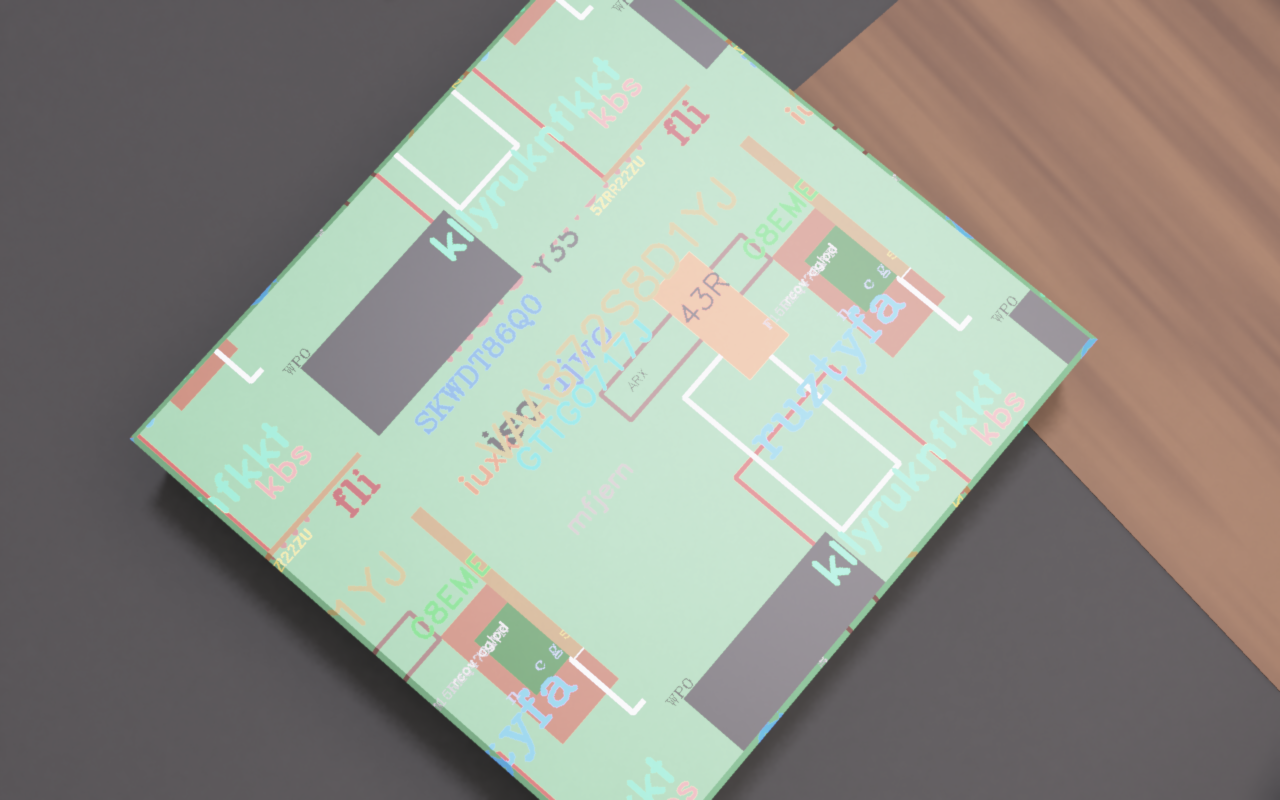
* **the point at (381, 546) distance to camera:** 27.2 centimetres
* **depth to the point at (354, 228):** 28.0 centimetres
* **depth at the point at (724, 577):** 27.2 centimetres
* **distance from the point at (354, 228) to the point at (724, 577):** 6.7 centimetres
